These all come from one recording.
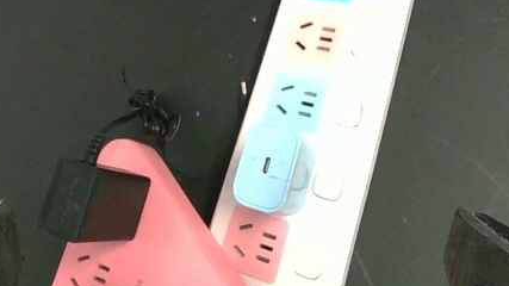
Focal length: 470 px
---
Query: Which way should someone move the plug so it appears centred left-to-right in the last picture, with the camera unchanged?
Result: right
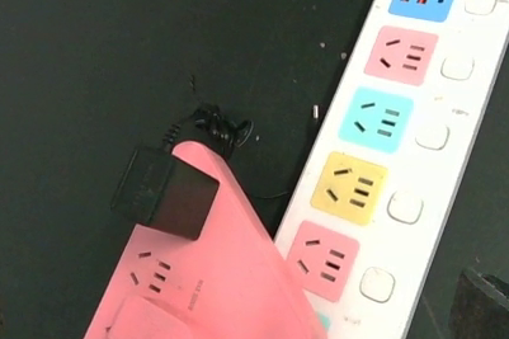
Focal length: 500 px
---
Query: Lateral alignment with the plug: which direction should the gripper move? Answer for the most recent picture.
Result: left
